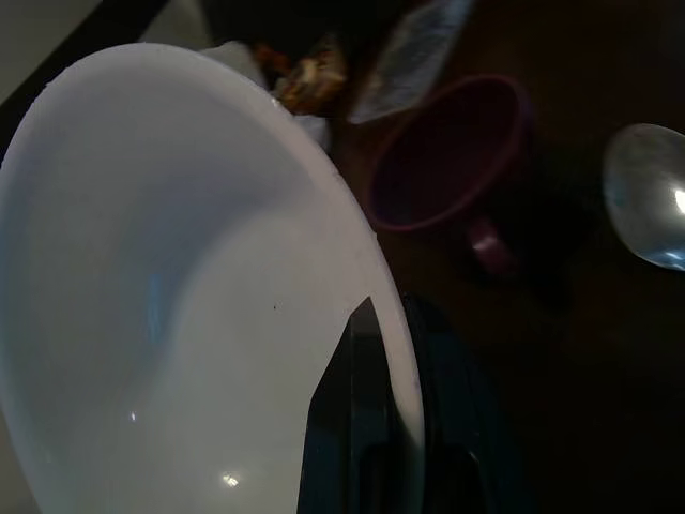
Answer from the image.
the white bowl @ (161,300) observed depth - 0.15 m
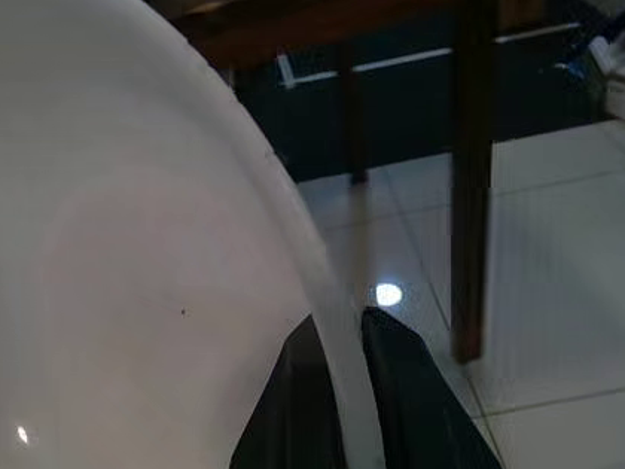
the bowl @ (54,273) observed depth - 0.13 m
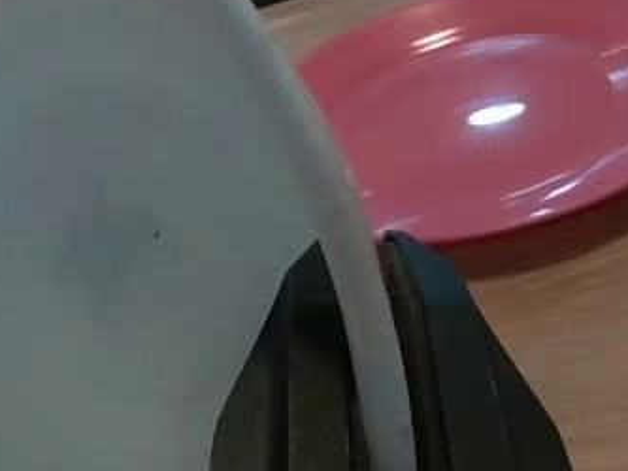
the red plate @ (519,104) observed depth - 0.31 m
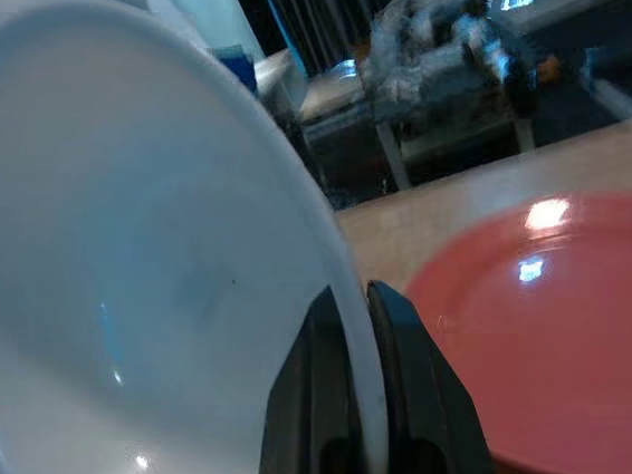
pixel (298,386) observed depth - 0.07 m
